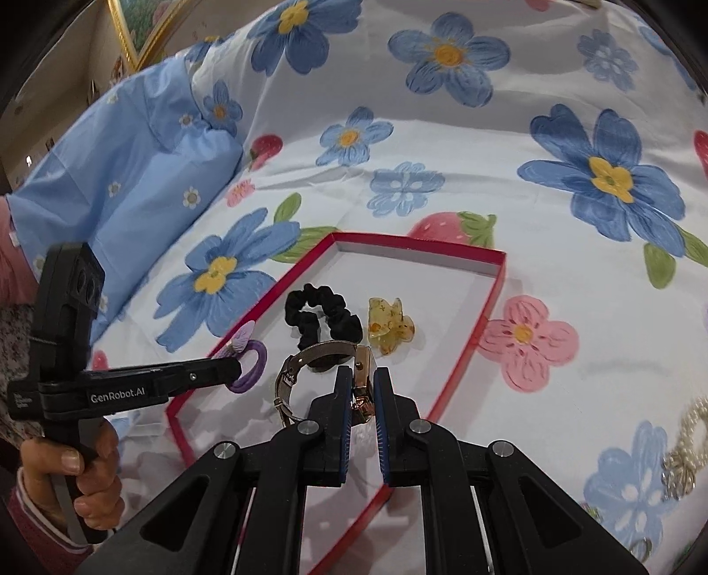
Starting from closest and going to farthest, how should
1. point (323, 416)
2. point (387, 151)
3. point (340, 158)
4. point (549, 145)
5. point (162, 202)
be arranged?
1. point (323, 416)
2. point (549, 145)
3. point (387, 151)
4. point (340, 158)
5. point (162, 202)

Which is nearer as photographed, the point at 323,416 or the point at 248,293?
the point at 323,416

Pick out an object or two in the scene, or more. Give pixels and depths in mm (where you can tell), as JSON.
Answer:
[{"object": "light blue pillow", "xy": [133, 155]}, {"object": "black scrunchie", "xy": [319, 312], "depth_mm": 258}, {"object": "rose-gold wristwatch", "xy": [319, 367], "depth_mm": 222}, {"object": "shallow red-rimmed box", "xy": [487, 305], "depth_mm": 182}, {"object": "pearl bracelet", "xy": [684, 447]}, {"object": "purple bow hair tie", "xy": [252, 363]}]

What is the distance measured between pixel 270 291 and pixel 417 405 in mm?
194

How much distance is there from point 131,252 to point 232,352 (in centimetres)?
49.3

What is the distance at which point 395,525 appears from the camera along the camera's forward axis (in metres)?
0.12

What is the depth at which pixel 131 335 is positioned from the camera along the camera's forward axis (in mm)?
347

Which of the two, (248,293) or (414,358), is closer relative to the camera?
(414,358)

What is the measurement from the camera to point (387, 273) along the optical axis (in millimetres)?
271

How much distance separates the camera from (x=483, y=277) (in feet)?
0.73

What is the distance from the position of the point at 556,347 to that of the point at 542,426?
60mm

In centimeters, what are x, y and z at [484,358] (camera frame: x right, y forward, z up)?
(9.0, 17.9, -4.0)

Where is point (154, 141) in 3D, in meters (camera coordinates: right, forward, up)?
(-0.583, 0.504, 0.460)

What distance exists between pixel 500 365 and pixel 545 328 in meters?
0.05

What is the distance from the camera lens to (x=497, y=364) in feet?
0.57

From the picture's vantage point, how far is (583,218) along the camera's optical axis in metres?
0.21

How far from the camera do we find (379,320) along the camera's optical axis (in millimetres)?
207

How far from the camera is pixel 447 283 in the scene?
23.5cm
